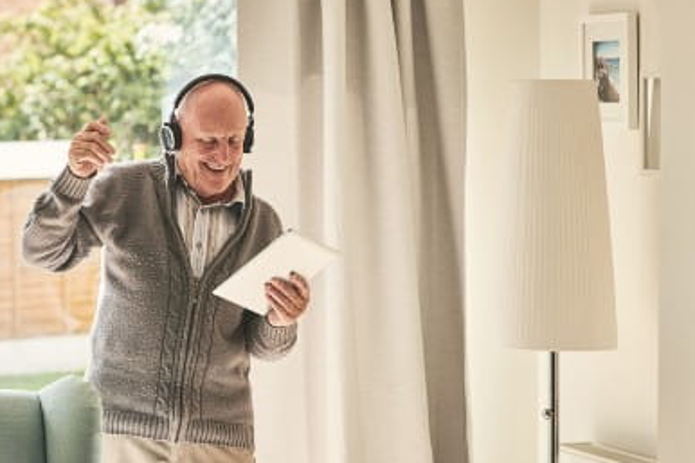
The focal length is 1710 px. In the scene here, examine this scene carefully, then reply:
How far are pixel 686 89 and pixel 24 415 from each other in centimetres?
164

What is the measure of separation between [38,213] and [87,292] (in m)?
0.86

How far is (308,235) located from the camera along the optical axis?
4545 millimetres

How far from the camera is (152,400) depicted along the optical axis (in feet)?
12.8

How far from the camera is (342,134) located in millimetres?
4482

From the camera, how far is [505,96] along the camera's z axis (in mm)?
4883

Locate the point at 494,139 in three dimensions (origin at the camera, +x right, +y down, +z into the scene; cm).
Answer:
(42, -26, 487)

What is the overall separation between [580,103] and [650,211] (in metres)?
0.46

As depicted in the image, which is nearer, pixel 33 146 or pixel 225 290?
pixel 225 290

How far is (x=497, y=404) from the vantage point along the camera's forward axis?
4.91 meters

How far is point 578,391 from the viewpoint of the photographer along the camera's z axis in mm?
4788

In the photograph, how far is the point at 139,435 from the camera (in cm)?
390

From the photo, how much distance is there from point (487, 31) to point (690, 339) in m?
1.36

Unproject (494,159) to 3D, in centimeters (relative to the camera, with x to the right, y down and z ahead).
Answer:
(42, -21, 487)

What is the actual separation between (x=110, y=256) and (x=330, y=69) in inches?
34.8

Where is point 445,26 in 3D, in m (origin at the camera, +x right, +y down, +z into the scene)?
(0.26, -0.55, 4.59)

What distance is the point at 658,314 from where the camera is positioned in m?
4.18

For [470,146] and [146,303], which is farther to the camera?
[470,146]

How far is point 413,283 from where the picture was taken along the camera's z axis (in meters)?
4.52

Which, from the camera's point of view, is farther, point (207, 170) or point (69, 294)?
point (69, 294)

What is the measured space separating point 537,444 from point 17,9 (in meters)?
1.92
